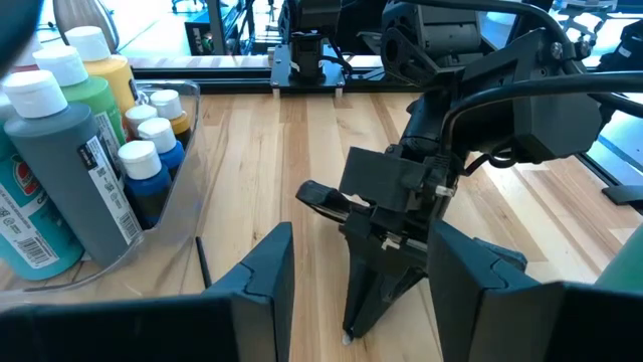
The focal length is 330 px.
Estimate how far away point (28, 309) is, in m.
0.04
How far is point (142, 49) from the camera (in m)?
2.81
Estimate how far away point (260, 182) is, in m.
0.38
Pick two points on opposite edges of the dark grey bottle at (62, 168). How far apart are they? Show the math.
True size ≈ 5.0 cm
Edges: (41, 183), (100, 142)
Apparent size = √((100 - 41)² + (183 - 142)²) = 72 px
